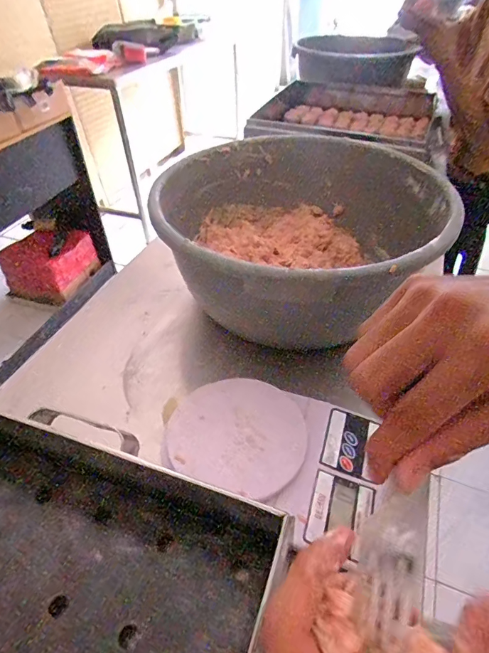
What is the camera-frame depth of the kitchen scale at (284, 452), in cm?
39.6
